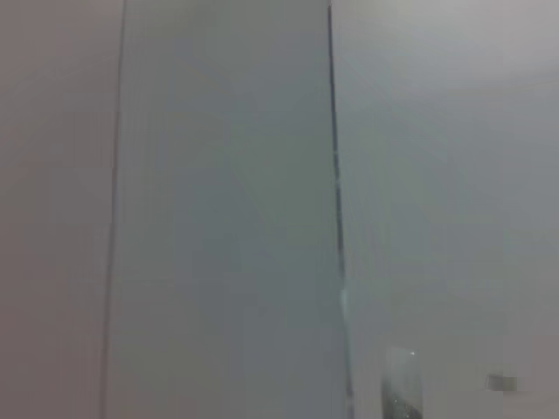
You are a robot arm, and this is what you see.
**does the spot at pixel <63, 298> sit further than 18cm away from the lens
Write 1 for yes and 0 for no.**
1

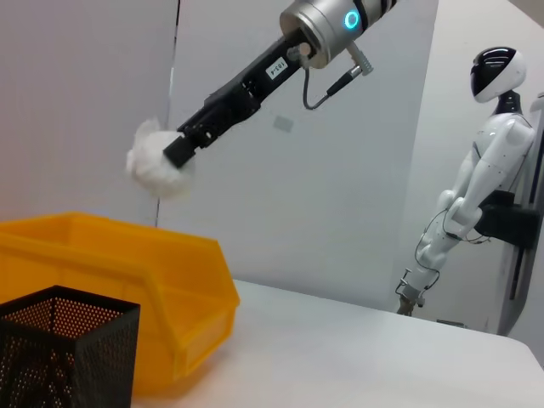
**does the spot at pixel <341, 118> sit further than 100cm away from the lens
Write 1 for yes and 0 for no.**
0

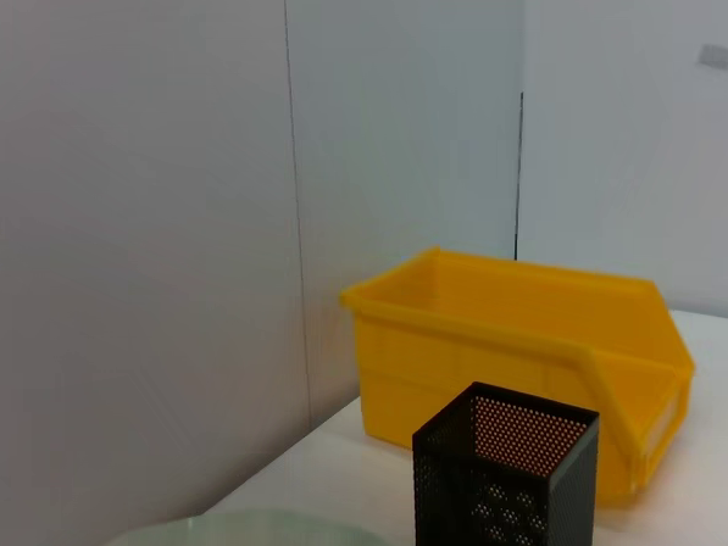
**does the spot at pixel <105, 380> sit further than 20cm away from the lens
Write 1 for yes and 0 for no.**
1

